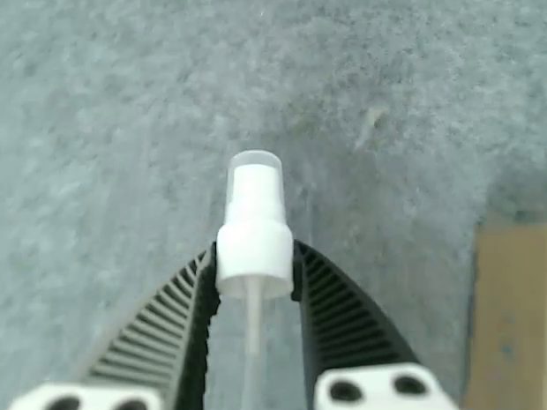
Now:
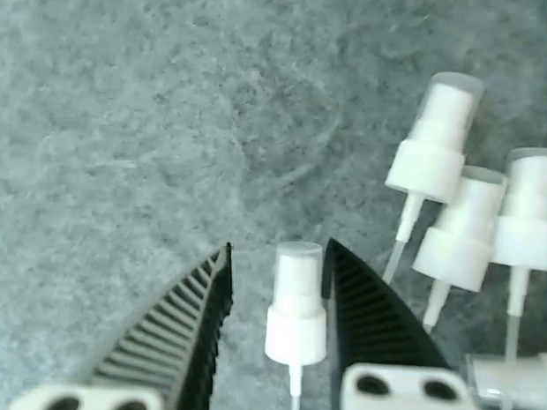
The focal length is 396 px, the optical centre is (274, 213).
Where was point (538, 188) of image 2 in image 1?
out of view
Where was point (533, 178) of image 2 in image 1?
out of view
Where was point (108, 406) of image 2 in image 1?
on the gripper
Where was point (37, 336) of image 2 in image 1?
out of view
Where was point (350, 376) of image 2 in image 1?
on the gripper
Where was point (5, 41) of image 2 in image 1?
out of view
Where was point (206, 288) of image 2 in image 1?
on the gripper
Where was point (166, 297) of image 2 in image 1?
on the gripper
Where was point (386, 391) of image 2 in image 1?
on the gripper
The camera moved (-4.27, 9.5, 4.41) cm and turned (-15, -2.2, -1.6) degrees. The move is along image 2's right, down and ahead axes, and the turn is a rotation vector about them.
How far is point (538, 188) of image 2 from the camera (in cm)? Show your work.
In image 1: out of view, so can't triangulate
Depth ≈ 12.9 cm
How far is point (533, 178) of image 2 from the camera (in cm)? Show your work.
In image 1: out of view, so can't triangulate
Depth ≈ 13.1 cm
